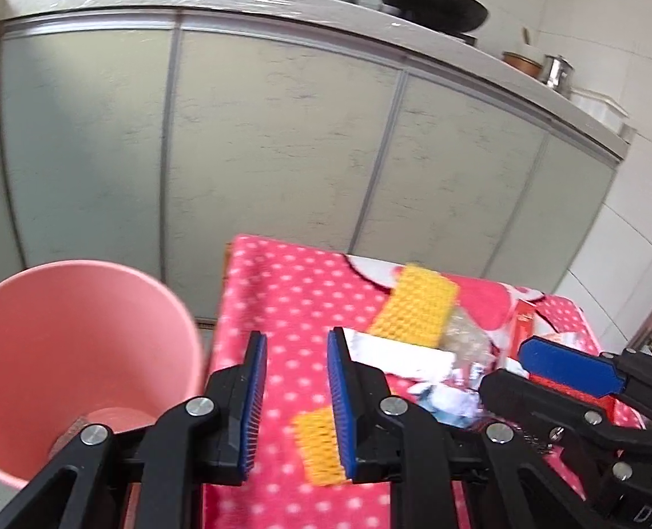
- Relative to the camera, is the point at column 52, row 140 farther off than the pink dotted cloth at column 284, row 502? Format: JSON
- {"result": true}
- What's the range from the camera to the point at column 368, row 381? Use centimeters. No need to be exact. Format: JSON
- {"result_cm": 10}
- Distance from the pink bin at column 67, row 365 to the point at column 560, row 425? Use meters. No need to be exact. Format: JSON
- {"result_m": 0.41}
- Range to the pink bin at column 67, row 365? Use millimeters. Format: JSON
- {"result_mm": 291}
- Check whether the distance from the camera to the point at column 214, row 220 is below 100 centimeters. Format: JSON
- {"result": true}
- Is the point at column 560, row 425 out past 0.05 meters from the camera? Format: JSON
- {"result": true}
